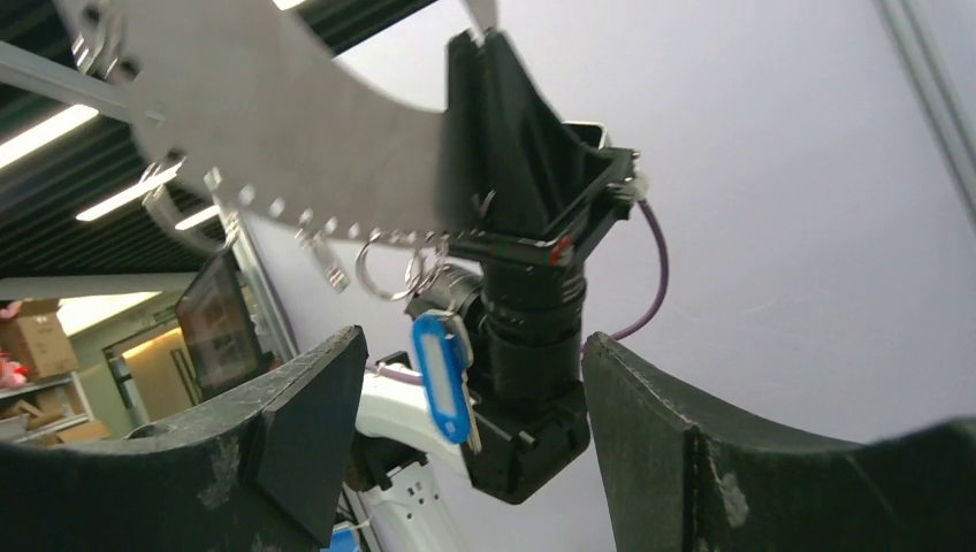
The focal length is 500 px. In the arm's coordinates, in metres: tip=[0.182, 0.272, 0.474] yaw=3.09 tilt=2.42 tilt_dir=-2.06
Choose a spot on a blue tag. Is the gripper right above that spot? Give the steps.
Blue tag: at (442, 345)
Going straight down, the gripper lands at: (472, 342)
Gap right in the picture ≈ -0.010 m
Gap up in the picture ≈ 0.019 m
Picture right, in the arm's axes = (cos(yaw), sin(yaw)) = (cos(3.09), sin(3.09)) = (-0.999, 0.052)
Picture up, in the arm's axes = (-sin(yaw), cos(yaw)) = (-0.052, -0.999)
Move = gap right × picture right + gap up × picture up = -0.010 × (-0.999, 0.052) + 0.019 × (-0.052, -0.999) = (0.009, -0.020) m
Goal = tip + move = (0.182, 0.272) + (0.009, -0.020) = (0.191, 0.252) m
Distance to move = √(0.009² + (-0.020)²) = 0.022 m
Lined up (within 0.02 m)? 0.022 ≥ 0.02, so no
